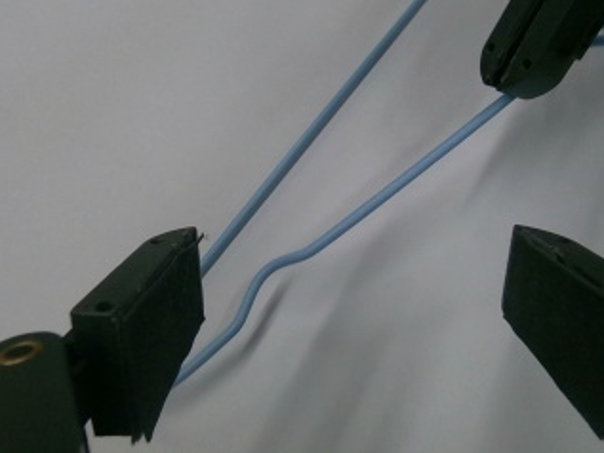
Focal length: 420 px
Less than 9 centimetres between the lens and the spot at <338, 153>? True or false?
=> false
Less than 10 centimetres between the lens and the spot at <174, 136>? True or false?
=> false
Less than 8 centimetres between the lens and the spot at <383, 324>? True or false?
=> false
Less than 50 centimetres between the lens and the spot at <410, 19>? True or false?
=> true
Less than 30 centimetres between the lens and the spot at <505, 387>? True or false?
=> true
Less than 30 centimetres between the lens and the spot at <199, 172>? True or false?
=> true
